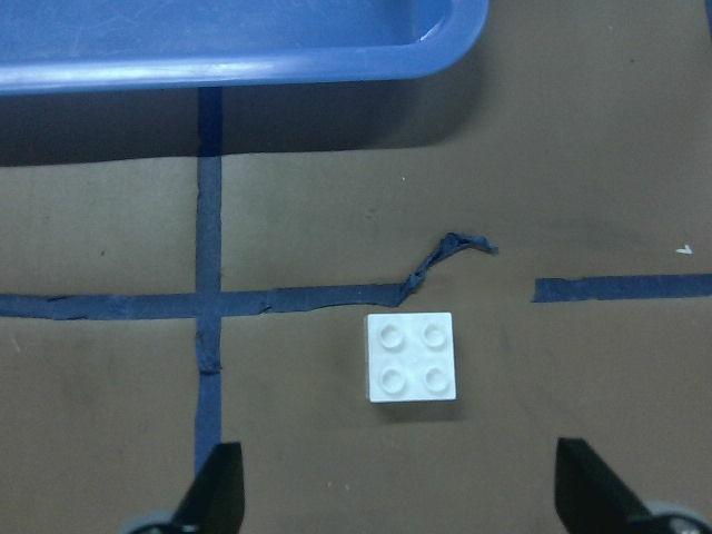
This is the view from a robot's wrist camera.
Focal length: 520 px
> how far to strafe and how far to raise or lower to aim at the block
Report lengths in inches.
Right 0.3in; up 1.0in.
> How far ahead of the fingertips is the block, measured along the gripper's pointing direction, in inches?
1.4in.
